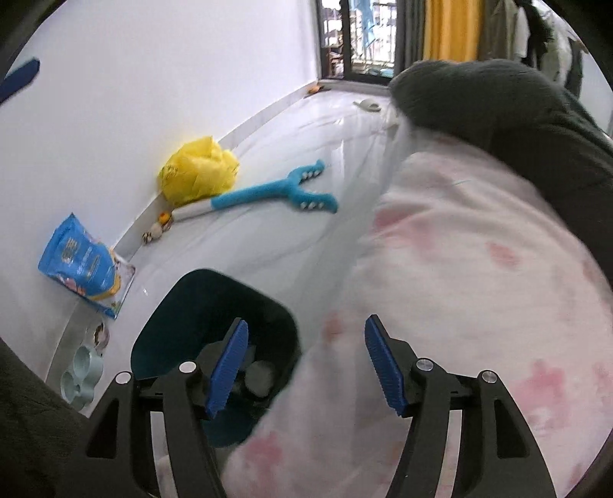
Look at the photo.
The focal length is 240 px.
**Question:** What's the distance from my viewpoint to the spot at pixel (145,410)? No need to be exact.
**Answer:** 57 mm

**Question:** What's the distance from my viewpoint to the bed near (478,268)? No need to be exact.
**Answer:** 122 mm

**Question:** What's the distance from my viewpoint to the spot at pixel (472,339)? No need to be exact.
**Answer:** 98 mm

**Question:** What's the distance from my viewpoint to the spot at pixel (504,202)? No need to be exact.
**Answer:** 153 mm

